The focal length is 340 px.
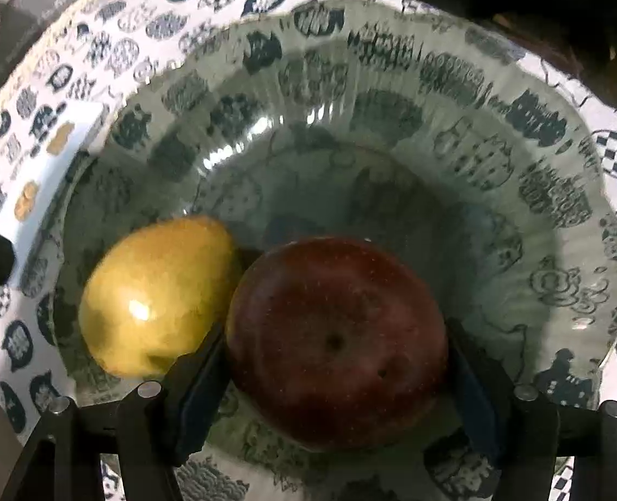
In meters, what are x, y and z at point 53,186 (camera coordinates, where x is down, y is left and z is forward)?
(-0.045, 0.194, 0.196)

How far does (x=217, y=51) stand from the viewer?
0.540ft

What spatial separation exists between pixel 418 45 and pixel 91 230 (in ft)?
0.685

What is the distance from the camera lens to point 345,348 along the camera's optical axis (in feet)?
0.271

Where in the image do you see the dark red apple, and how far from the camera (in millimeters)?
[335,344], 83 millimeters

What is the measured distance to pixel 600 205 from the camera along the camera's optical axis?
0.392 ft

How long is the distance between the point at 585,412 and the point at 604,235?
104mm

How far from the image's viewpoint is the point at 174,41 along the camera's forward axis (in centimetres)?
21.2

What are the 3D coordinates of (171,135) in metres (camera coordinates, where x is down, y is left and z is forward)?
(-0.070, 0.086, 0.188)

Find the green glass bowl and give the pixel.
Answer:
(542, 121)

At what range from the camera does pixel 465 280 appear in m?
0.138

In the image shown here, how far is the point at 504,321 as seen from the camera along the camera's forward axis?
0.124m

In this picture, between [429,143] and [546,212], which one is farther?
[429,143]

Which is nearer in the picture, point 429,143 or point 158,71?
point 429,143

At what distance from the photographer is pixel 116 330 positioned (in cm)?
10.9

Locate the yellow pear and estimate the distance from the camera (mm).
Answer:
[155,295], 113 mm

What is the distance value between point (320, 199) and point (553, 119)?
0.141 m

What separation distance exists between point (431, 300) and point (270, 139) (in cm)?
13.2

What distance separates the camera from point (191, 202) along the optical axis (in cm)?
18.5

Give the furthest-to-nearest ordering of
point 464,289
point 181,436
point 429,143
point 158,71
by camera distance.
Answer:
point 158,71 → point 429,143 → point 464,289 → point 181,436
